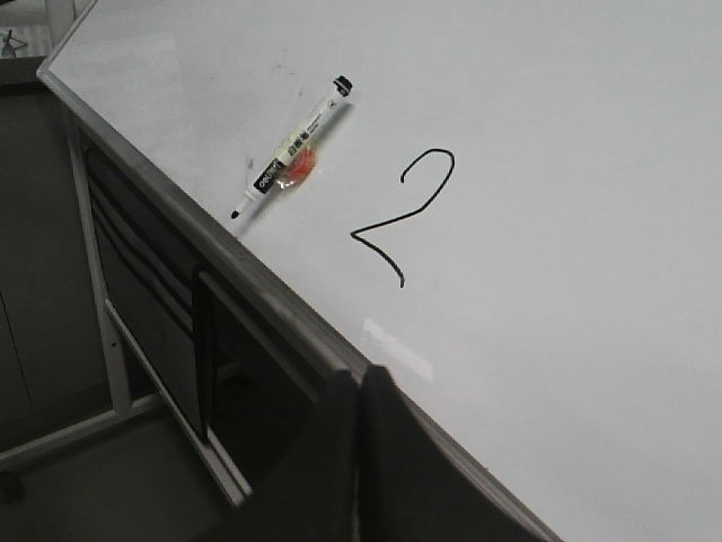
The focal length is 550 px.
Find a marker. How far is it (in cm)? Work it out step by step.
Pixel: (297, 141)
Opposite edges: (234, 218), (347, 80)
Apparent size = sqrt((347 - 234)^2 + (218 - 80)^2) = 178 px
Physical size ≈ 13.6 cm
Depth = focal length * physical size / apparent size = 550 * 13.6 / 178 = 42.0 cm
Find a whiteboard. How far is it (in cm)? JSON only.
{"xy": [549, 326], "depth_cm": 28.6}
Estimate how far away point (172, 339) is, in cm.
75.8
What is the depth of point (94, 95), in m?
0.68
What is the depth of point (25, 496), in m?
1.18
